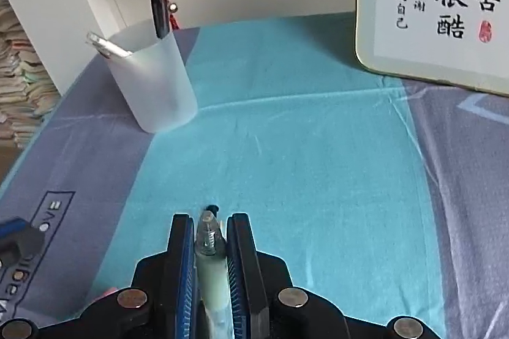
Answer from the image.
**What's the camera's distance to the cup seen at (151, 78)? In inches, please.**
Depth: 13.5 inches.

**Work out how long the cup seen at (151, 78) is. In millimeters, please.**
I'd guess 113 millimeters.

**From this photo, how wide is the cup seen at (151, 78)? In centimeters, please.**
Just about 6.5 centimeters.

